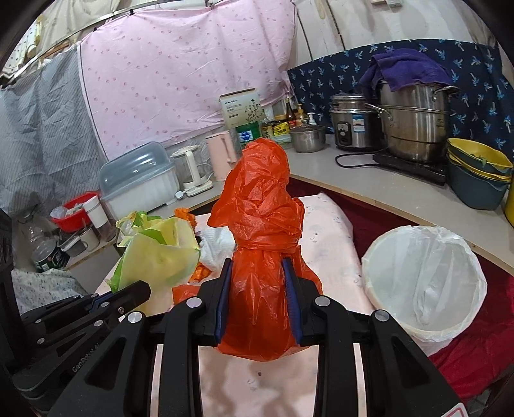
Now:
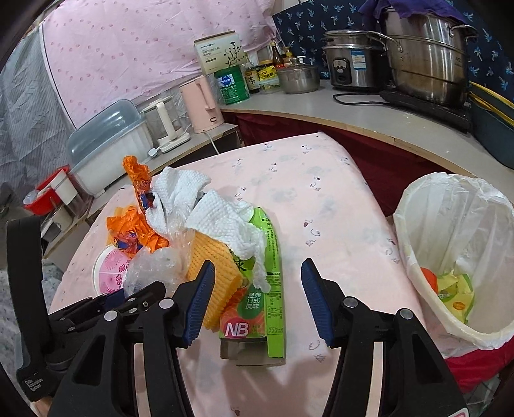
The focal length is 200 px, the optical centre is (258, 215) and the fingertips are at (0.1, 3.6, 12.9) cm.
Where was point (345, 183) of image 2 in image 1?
[334, 237]
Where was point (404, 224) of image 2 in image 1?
[368, 264]
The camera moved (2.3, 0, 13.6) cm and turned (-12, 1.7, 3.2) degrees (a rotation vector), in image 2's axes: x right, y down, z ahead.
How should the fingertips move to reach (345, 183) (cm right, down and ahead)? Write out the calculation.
In image 1: (334, 237)
Lens distortion: small
Without the rotation = (334, 237) rotated by (12, -1.7, -3.2) degrees = (327, 191)
Parallax in x = 327 - 345 = -18 px
Pixels from centre = 327 - 258 = 69 px
Depth = (focal length × move right - pixels from centre × move ahead) / parallax = (200 × 2.3 - 69 × 13.6) / (-18) = (460 - 938.4) / (-18) = -478.4 / (-18) = 26.6 cm
Right of the camera ≈ 12.5 cm
Down from the camera ≈ -4.6 cm
Offset = (right, down, depth) - fingertips = (12.5, -4.6, 26.6) - (0.1, 3.6, 12.9) = (12.4, -8.2, 13.7) cm
Is that point where the fingertips would close? no
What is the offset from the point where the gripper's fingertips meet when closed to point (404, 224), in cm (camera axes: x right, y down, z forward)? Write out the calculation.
In image 1: (368, 264)
Lens distortion: too large to triangulate
Estimated depth ≈ 17.1 cm
Right of the camera ≈ 15.6 cm
Down from the camera ≈ 1.0 cm
Offset = (right, down, depth) - fingertips = (15.6, 1.0, 17.1) - (0.1, 3.6, 12.9) = (15.5, -2.6, 4.2) cm
Is that point where the fingertips would close? no
